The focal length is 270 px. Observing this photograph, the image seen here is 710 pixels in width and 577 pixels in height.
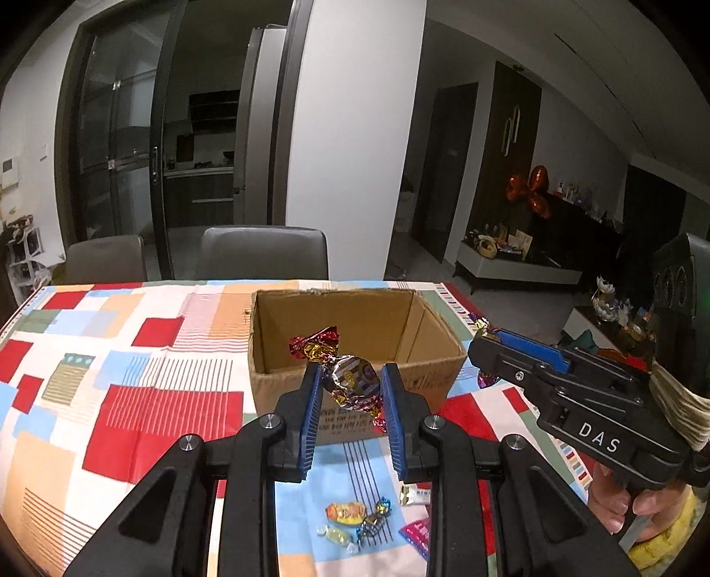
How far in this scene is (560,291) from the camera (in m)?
2.849

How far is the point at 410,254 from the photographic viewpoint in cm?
300.8

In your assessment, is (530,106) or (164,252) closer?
(164,252)

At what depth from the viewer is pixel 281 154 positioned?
1.153 meters

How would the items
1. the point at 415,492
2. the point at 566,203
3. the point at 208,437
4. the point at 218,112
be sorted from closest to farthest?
1. the point at 415,492
2. the point at 208,437
3. the point at 566,203
4. the point at 218,112

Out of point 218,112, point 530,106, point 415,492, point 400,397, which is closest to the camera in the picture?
point 400,397

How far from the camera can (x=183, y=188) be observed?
2.664 meters

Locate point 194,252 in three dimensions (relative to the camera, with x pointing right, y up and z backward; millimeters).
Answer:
(-1570, 490, -2380)

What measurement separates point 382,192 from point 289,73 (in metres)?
0.806

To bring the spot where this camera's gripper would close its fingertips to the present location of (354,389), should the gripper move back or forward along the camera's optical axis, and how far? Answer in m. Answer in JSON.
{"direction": "back", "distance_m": 0.019}

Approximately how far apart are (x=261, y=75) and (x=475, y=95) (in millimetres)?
2142

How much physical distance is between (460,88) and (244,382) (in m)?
3.335

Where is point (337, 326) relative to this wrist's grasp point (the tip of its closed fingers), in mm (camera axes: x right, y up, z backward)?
(-19, 0, -264)

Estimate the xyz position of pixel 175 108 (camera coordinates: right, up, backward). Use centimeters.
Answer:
(-219.1, 239.9, -221.5)

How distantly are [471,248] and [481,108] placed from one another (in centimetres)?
143.6

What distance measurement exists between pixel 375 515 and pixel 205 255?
0.719 metres

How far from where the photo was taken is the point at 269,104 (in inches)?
42.75

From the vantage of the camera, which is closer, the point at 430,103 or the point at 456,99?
the point at 456,99

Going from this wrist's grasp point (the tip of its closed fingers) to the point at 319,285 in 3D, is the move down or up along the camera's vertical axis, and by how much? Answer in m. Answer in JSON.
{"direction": "up", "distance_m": 0.075}

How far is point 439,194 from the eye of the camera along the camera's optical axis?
2.909m

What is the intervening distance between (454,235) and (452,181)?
0.615m

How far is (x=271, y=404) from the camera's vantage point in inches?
9.54

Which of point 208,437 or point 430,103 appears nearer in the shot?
point 208,437

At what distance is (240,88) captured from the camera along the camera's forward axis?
7.519 ft

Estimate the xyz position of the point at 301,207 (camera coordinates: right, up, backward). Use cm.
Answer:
(-25.5, 48.3, -132.0)

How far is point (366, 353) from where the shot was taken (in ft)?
1.446

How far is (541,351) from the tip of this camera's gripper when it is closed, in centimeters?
12.1
